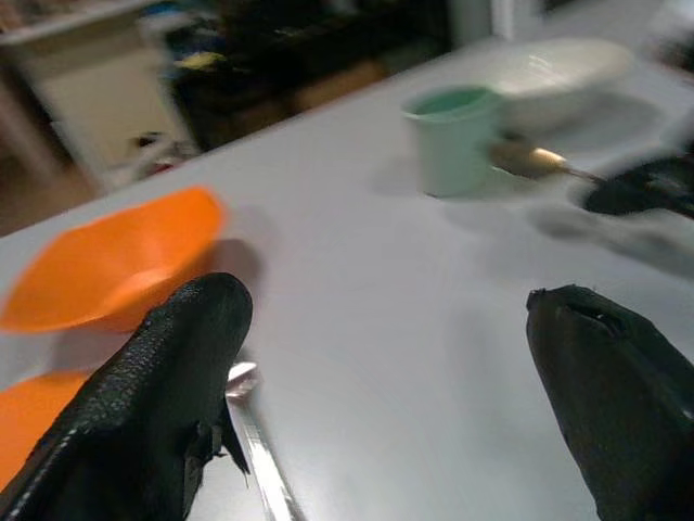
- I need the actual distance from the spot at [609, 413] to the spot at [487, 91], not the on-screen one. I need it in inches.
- Approx. 14.4in.
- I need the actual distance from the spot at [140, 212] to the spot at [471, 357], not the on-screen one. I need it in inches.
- Approx. 13.4in.
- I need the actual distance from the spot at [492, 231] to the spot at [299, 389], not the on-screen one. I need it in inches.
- Approx. 7.6in.
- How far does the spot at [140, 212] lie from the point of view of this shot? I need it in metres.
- Approx. 0.432m.
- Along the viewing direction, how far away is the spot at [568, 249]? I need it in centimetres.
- Approx. 31.2cm.
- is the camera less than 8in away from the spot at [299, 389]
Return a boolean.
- False
